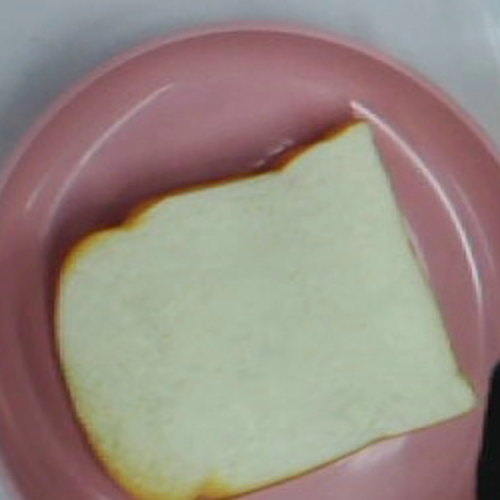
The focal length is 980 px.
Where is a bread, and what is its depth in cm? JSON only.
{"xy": [253, 321], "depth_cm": 32.7}
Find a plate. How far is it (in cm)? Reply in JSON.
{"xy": [105, 123], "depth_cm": 33.8}
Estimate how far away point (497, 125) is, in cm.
38.4
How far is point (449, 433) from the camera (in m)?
0.359
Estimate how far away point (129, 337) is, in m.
0.318
